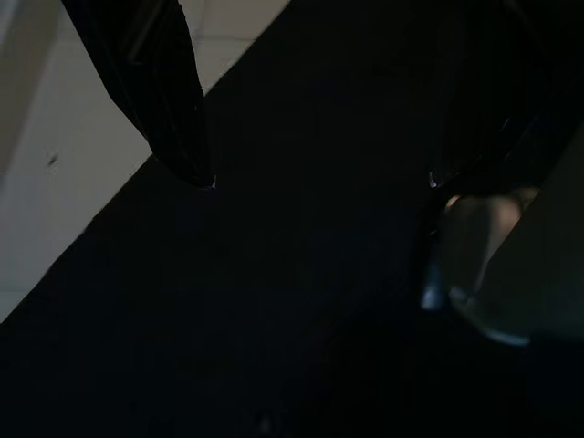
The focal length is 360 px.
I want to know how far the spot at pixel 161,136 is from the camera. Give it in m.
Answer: 0.080 metres.
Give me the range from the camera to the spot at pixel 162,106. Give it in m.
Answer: 0.073 metres.
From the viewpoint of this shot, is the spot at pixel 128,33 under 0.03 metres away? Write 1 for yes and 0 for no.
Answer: 0
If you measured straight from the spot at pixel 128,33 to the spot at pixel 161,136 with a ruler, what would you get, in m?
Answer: 0.022 metres.
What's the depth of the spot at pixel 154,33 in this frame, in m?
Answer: 0.066 metres.
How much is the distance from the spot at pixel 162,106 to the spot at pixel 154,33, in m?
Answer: 0.013 metres.
